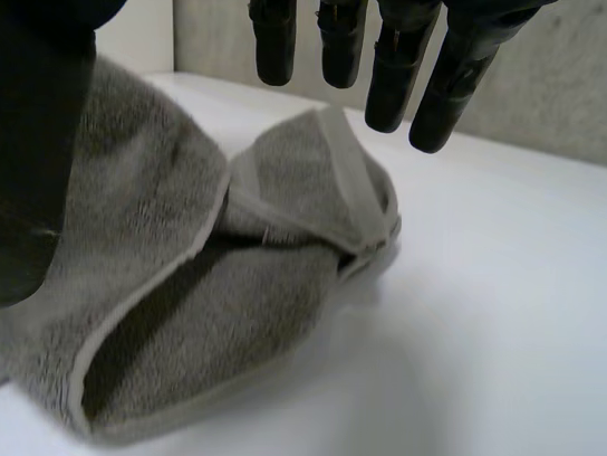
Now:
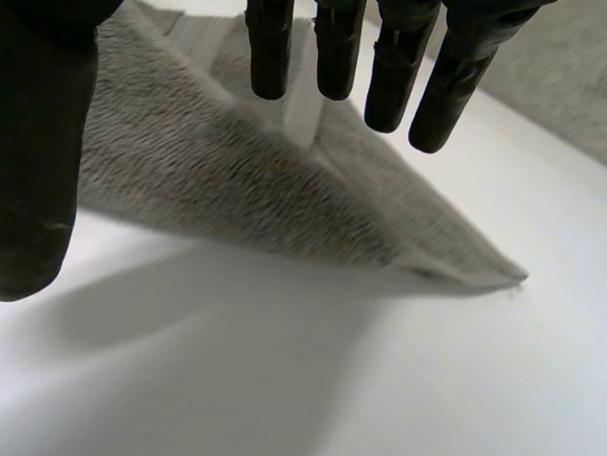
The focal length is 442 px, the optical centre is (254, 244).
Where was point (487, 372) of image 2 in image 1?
out of view
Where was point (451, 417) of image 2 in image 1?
out of view
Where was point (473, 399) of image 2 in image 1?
out of view
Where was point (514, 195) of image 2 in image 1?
out of view
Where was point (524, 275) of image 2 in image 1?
out of view
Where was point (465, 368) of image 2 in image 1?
out of view
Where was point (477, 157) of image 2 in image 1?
[562, 233]
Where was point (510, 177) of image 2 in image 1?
[606, 244]
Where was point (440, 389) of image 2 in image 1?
out of view
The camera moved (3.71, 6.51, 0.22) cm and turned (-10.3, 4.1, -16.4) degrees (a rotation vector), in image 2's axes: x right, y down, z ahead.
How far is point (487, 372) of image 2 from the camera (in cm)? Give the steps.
Match in image 1: out of view, so can't triangulate
Depth by eye ≈ 16.8 cm
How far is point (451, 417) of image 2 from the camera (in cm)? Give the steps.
Match in image 1: out of view, so can't triangulate
Depth by eye ≈ 14.7 cm
